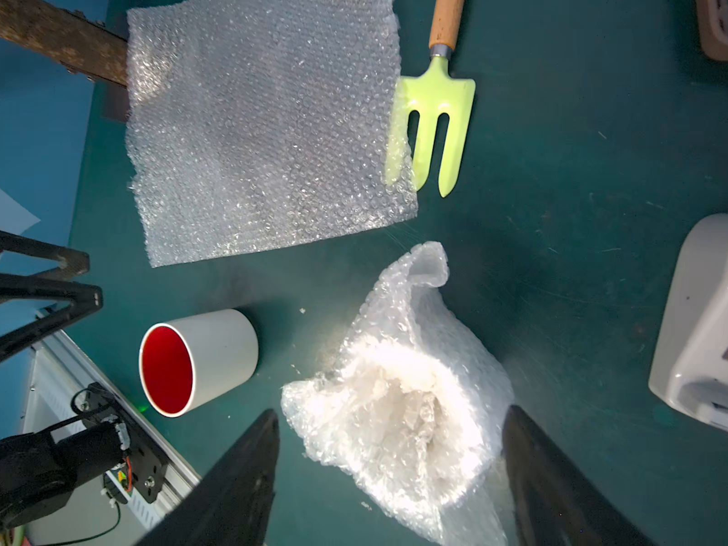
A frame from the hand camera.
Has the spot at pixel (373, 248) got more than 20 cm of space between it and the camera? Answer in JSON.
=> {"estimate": true}
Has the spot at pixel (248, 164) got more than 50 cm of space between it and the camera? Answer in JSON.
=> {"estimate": false}
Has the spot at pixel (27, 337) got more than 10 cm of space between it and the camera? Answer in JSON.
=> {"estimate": true}
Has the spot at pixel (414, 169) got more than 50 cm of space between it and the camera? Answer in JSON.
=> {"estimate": false}
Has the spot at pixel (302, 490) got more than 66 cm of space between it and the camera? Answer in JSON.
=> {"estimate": false}
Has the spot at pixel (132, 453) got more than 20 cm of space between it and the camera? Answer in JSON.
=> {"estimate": true}
